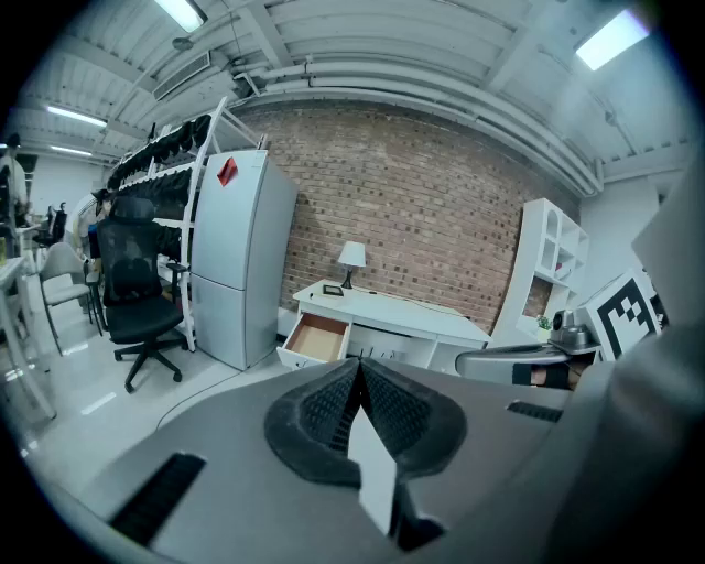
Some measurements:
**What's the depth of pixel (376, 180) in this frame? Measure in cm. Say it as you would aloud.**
One hundred thirty centimetres.

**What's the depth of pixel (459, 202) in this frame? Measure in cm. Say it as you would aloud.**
One hundred twenty-seven centimetres.

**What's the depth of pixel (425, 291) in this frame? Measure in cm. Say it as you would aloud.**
One hundred forty-two centimetres.

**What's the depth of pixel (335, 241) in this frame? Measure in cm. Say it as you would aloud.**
One hundred forty-two centimetres.

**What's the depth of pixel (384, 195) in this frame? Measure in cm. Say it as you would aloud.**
One hundred thirty-two centimetres.

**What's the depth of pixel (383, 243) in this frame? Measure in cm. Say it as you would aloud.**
One hundred thirty-nine centimetres.

